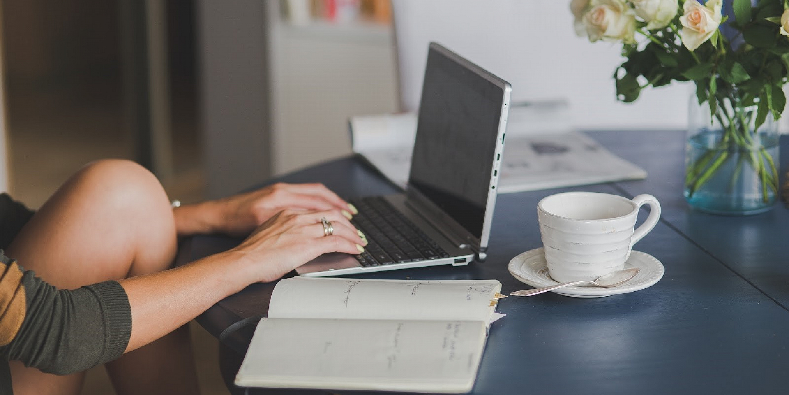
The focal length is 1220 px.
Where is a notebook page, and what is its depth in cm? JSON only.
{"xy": [384, 299], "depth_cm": 112.6}
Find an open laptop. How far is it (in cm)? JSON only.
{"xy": [438, 177], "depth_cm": 140.3}
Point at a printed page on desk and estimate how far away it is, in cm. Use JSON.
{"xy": [523, 149], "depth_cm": 168.8}
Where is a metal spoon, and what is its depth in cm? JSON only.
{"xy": [598, 282], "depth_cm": 117.0}
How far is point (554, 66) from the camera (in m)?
2.018
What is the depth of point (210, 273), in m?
1.190
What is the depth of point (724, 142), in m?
1.375
